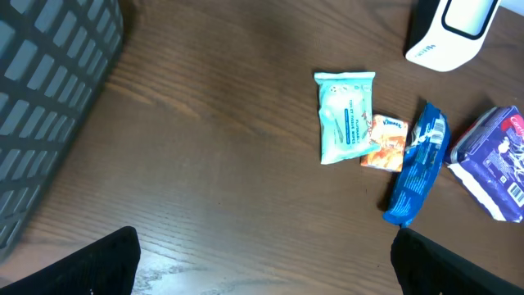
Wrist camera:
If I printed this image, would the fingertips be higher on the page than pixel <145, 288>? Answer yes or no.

yes

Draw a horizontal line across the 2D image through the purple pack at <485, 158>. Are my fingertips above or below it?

below

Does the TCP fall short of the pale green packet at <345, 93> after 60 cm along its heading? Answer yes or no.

no

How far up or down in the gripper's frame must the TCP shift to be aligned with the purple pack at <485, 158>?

down 10.5 cm

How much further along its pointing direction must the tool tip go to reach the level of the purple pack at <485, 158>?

roughly 25.8 cm

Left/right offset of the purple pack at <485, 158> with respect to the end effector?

right 31.2 cm

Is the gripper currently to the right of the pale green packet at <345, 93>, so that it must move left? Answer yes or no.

no

